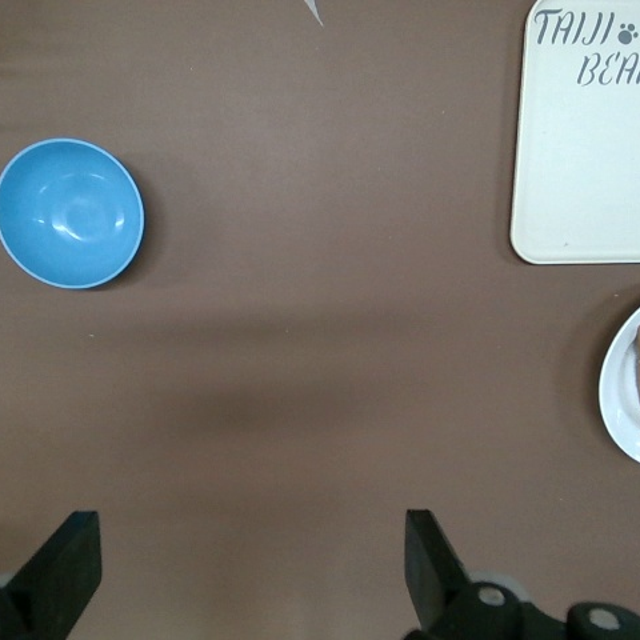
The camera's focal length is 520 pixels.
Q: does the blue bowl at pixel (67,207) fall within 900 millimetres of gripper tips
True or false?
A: true
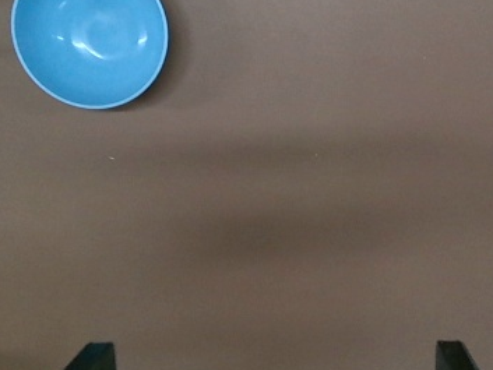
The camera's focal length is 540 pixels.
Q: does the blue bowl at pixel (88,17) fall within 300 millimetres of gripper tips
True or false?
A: false
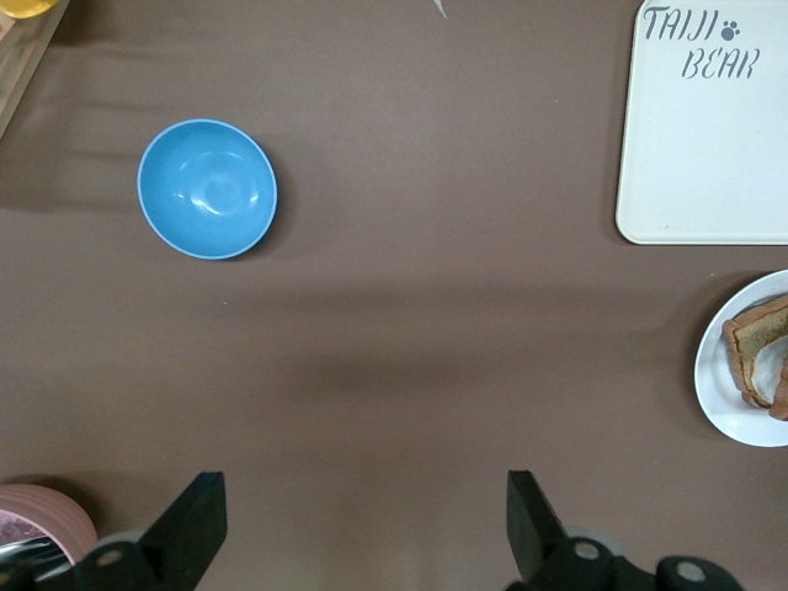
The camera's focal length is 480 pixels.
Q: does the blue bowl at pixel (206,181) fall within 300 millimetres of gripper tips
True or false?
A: false
